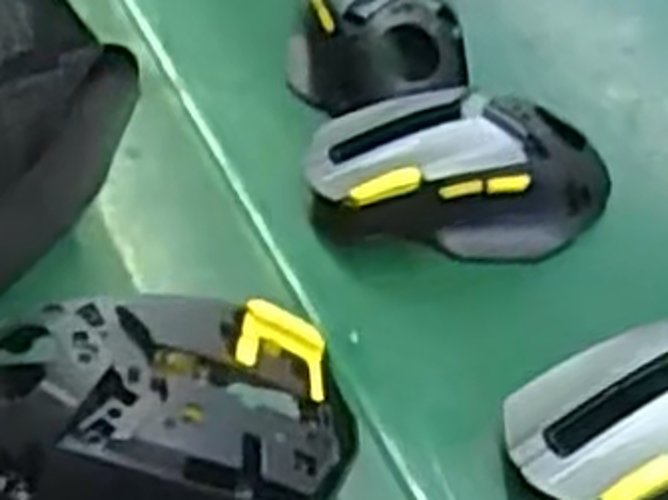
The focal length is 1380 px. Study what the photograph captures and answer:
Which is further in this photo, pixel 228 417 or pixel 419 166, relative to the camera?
pixel 419 166

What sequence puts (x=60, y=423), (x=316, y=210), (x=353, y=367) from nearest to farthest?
(x=60, y=423) → (x=353, y=367) → (x=316, y=210)

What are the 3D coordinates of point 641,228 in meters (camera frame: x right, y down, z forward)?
(0.119, -0.009, 0.534)

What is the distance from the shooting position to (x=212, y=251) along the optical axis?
20.67 inches

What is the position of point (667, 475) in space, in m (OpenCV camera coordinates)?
(0.100, 0.067, 0.407)

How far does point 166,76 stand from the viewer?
0.587 metres

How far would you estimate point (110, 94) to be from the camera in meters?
0.564

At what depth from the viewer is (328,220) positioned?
533mm

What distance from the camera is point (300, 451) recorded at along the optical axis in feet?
1.279

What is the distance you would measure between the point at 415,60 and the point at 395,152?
0.073 metres

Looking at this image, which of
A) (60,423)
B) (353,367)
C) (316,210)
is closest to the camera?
(60,423)

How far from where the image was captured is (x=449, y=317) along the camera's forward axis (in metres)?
0.505

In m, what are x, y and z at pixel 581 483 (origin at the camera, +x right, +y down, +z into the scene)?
(0.075, 0.071, 0.414)

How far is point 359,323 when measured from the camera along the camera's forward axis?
494 mm

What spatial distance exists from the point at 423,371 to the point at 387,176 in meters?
0.072

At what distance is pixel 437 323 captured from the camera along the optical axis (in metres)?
0.502

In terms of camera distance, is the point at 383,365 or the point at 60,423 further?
the point at 383,365

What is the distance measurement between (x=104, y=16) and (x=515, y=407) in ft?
0.974

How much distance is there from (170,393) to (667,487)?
15.1 centimetres

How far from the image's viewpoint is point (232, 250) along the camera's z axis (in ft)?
1.735

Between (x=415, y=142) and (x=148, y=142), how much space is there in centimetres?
11.2
